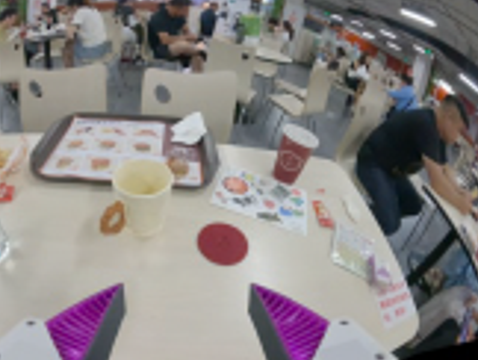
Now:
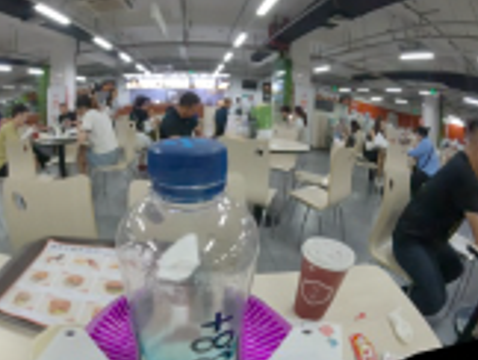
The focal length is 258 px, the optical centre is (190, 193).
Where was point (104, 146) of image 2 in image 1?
[94, 39]
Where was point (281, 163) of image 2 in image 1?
[263, 69]
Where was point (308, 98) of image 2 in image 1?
[297, 16]
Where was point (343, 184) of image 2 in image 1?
[319, 100]
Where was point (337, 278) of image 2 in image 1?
[306, 153]
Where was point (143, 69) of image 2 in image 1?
out of view
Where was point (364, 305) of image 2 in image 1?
[324, 184]
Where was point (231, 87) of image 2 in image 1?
out of view
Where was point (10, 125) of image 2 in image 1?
out of view
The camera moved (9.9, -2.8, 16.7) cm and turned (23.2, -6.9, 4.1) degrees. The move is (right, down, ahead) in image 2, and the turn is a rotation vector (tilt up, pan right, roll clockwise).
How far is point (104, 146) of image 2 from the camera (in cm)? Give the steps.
Same point in image 1: (94, 39)
Lens distortion: too large to triangulate
Estimated depth ≈ 243.1 cm
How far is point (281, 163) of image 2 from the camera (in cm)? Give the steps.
Same point in image 1: (263, 69)
Lens distortion: too large to triangulate
Estimated depth ≈ 262.8 cm
